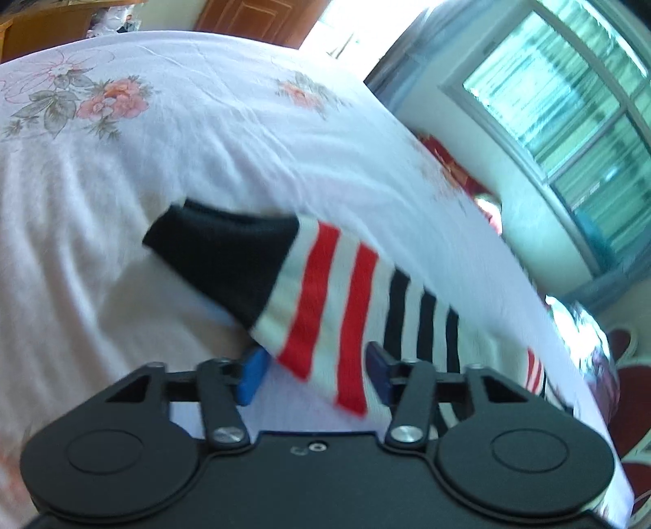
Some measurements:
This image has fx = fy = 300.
Is the black-cuffed striped sleeve at pixel column 317, row 285 more than 0.1 m from where the picture was taken? Yes.
Is the point at column 352, row 398 more than 0.06 m from where the picture was taken? Yes.
Is the point at column 191, row 259 more than 0.2 m from where the picture was taken? No.
